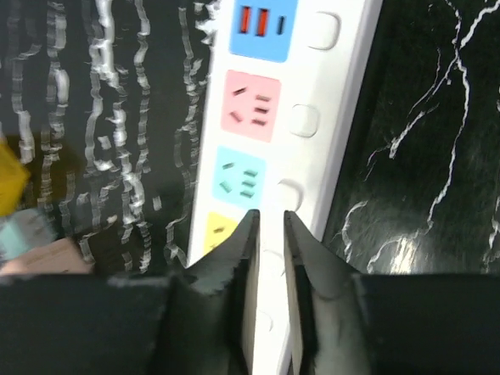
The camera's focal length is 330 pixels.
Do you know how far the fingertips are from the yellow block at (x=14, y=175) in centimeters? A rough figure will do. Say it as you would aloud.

thirty-one centimetres

